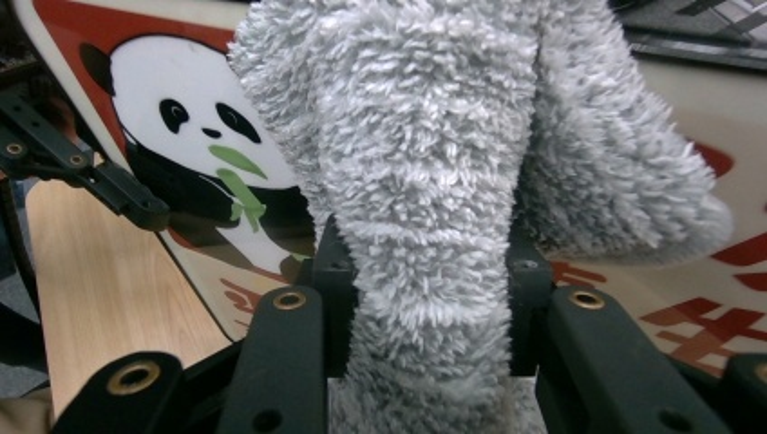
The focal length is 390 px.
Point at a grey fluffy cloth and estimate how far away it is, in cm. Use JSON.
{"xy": [440, 103], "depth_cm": 6.9}
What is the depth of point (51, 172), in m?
0.189
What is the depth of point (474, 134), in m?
0.070
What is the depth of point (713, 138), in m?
0.076
